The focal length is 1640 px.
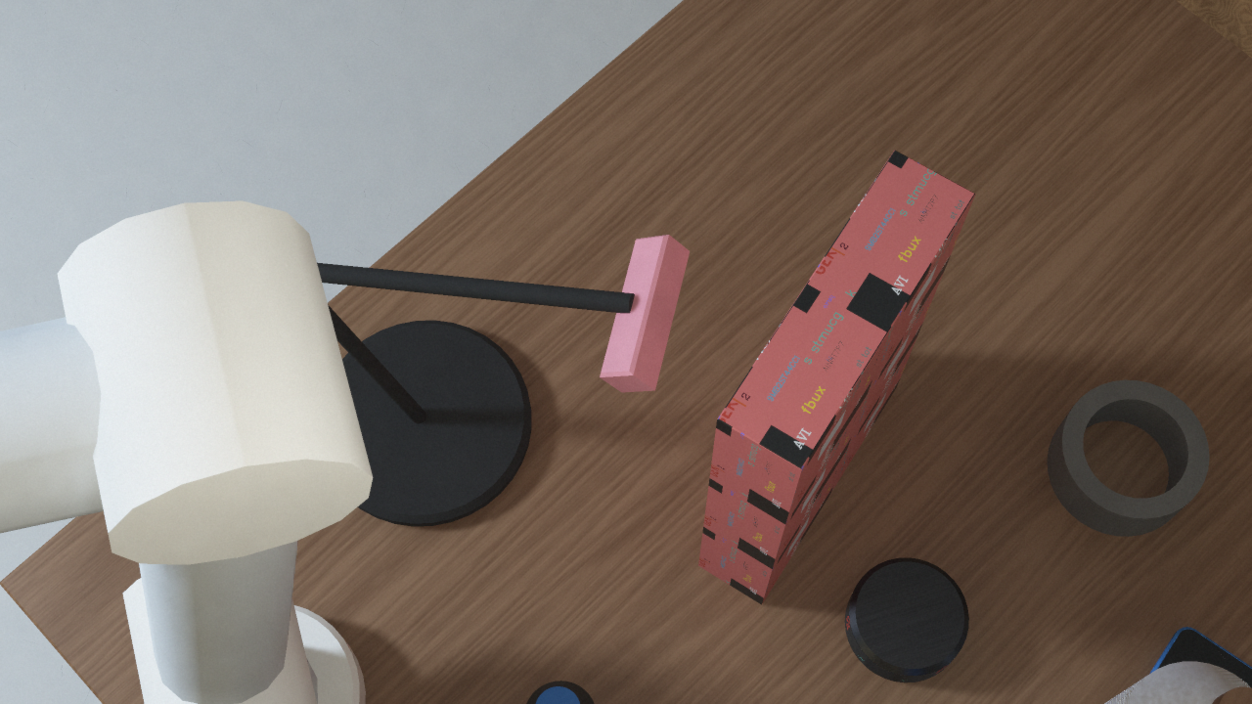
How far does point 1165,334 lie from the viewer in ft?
4.193

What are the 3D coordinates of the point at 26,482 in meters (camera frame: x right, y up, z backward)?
(-0.229, -0.050, -0.627)

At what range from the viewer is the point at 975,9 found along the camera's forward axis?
4.560ft

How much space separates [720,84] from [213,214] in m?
0.786

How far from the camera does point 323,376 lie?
633 millimetres

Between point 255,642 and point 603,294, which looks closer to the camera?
point 255,642

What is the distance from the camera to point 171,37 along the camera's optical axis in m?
2.402

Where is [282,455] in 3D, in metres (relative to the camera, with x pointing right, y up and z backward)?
(-0.126, -0.038, -0.601)

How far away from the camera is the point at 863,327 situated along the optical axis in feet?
3.053

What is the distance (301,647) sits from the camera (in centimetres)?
103.6

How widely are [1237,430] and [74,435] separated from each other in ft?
3.021

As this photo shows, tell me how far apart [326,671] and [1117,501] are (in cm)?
57.6

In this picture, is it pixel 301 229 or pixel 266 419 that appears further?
pixel 301 229

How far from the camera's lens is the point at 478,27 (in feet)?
7.886

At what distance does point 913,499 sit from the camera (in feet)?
4.038

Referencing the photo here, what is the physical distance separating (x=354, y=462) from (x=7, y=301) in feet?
5.862

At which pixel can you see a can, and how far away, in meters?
(907, 620), 1.161 meters

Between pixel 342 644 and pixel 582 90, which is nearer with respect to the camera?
pixel 342 644
